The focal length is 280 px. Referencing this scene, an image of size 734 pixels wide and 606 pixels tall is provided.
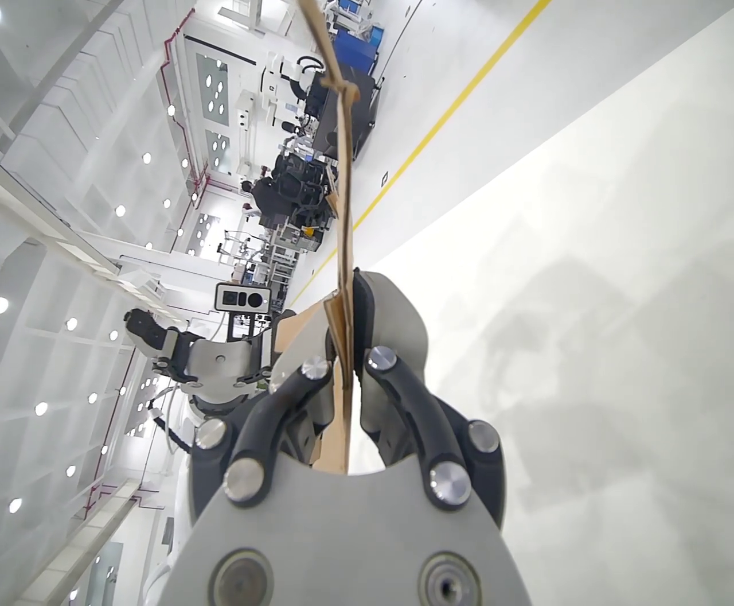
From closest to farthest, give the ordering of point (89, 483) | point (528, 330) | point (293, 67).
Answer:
point (528, 330) → point (293, 67) → point (89, 483)

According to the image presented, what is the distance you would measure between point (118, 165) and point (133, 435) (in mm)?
5861

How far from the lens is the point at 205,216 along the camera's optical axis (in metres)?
6.98

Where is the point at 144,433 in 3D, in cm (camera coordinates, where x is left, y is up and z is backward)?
(494.0, -338.0, -602.5)

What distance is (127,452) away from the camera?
227.41 inches

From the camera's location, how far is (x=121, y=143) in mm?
4769

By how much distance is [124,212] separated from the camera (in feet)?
17.55

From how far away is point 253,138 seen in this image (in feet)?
20.27

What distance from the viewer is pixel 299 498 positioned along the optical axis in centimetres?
5.5

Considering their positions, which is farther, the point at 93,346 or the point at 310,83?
the point at 93,346

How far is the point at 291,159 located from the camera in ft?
12.82

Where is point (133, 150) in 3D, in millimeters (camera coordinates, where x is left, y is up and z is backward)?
(4417, 2725, -5123)

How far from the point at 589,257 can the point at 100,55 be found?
6.32 m

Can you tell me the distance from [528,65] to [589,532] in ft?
5.60

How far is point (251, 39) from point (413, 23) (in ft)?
13.34

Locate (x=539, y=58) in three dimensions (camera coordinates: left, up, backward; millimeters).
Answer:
(-826, 1035, -1119)

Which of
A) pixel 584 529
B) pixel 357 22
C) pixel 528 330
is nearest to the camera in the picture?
pixel 584 529

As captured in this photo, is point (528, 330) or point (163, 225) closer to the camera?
point (528, 330)

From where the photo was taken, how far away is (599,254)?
204 millimetres

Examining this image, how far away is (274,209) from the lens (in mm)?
3767

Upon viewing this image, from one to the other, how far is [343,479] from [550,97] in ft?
4.87

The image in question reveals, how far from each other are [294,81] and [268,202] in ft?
4.96

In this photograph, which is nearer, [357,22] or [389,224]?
[389,224]
